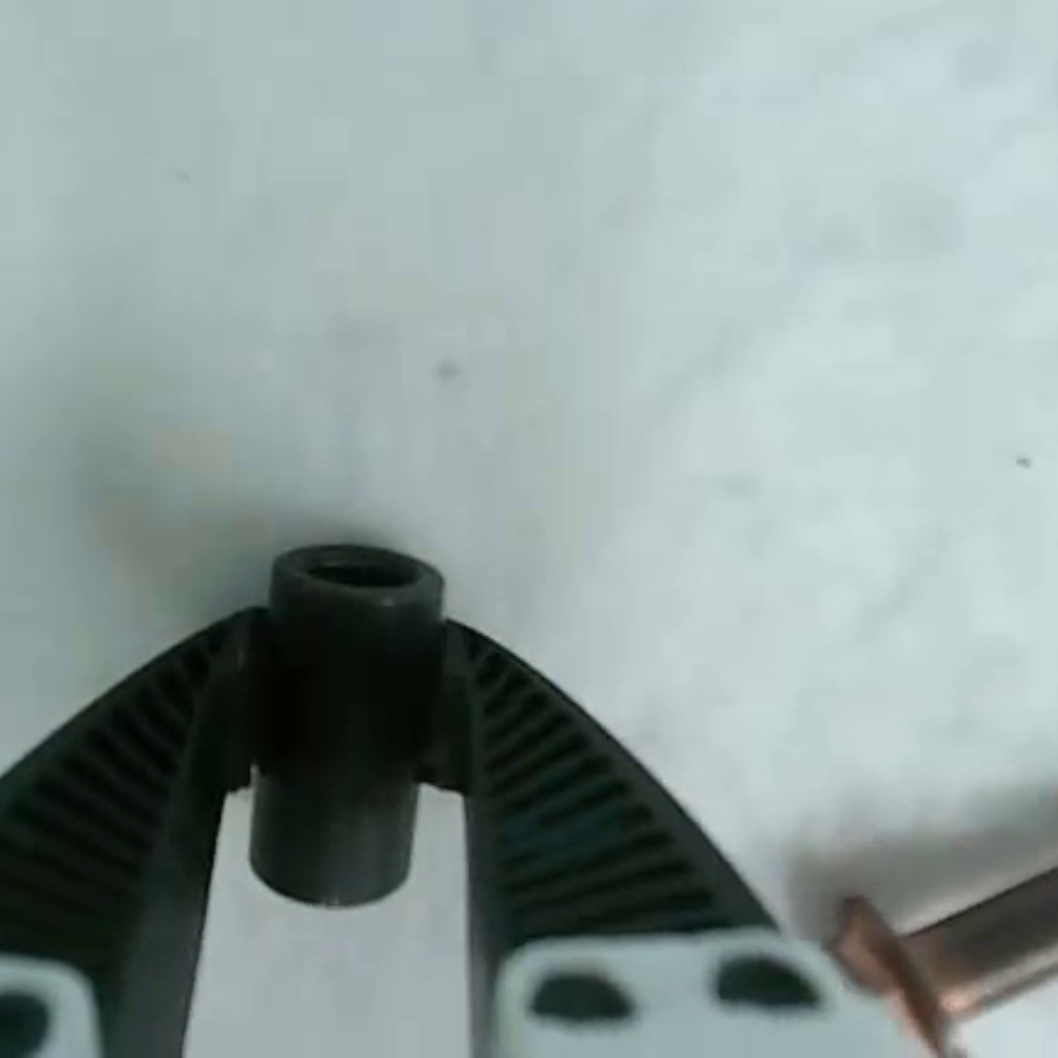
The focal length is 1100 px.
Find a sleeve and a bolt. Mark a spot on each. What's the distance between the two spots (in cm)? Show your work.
Sleeve: pixel (349, 742), depth ≈ 11.6 cm
Bolt: pixel (1000, 938), depth ≈ 12.2 cm
Gap in the image plane ≈ 7.5 cm
Depth gap = 12.2 - 11.6 = 0.6 cm
Total distance = √(gap in the image plane² + depth gap²) = √(7.5² + 0.6²) = 7.5 cm
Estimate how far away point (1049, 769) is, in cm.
12.5
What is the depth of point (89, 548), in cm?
12.3
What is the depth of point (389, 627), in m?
0.112
